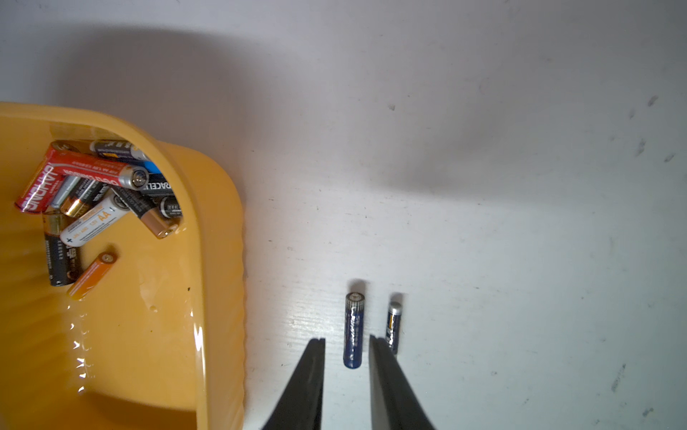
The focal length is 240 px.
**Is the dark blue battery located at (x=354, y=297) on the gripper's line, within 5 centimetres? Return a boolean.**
true

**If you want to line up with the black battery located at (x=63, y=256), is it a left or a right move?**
left

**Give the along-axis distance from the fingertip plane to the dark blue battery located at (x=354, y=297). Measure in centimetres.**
5.9

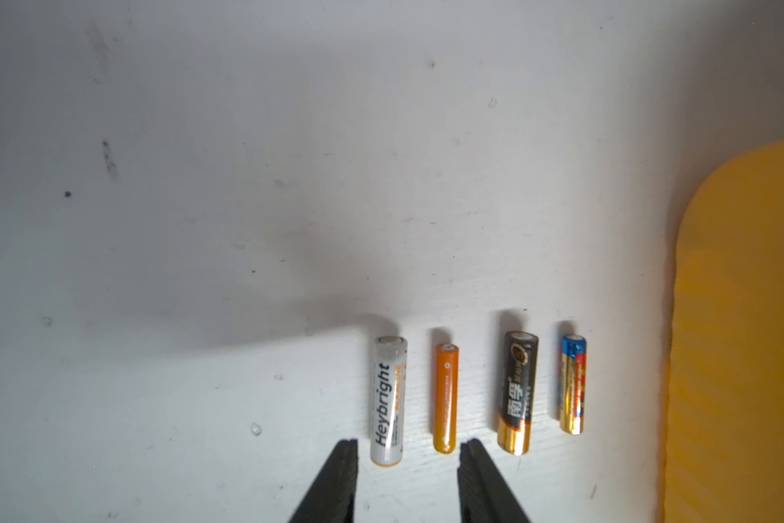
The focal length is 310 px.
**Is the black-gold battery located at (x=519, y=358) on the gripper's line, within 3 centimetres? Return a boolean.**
false

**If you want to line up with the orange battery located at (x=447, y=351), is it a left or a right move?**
right

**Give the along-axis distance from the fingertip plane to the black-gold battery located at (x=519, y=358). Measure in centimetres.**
4.0

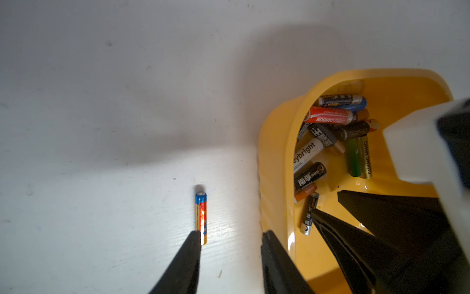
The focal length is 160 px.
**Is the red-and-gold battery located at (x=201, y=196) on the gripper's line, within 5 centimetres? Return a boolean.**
true

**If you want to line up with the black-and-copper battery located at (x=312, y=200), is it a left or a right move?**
right

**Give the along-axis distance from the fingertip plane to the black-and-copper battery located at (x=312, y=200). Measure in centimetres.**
6.7

